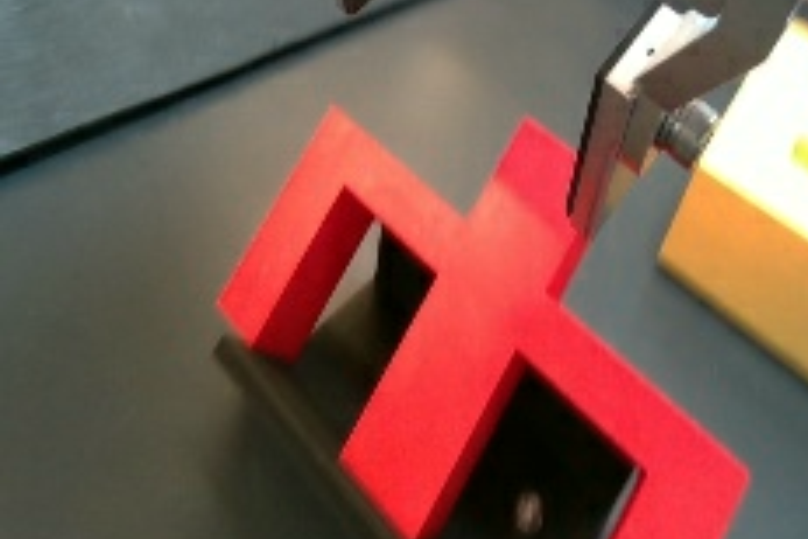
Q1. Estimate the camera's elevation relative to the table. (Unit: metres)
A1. roughly 0.183 m

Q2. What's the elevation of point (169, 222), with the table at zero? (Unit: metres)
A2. roughly 0.000 m

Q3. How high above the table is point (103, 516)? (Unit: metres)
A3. roughly 0.000 m

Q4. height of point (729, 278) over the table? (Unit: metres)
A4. roughly 0.018 m

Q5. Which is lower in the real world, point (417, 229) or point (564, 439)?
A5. point (564, 439)

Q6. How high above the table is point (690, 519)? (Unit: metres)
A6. roughly 0.063 m

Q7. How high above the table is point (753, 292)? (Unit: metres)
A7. roughly 0.020 m

